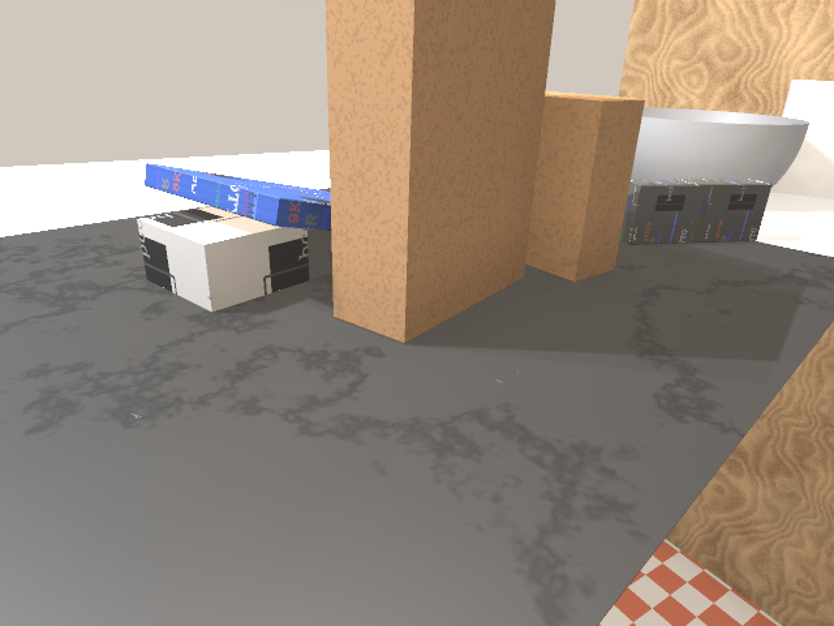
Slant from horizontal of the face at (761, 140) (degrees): 86 degrees
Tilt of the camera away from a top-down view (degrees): 66 degrees
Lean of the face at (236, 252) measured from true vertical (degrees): 0 degrees
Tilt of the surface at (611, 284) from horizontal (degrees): 0 degrees
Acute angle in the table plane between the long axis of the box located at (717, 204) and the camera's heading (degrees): 77 degrees
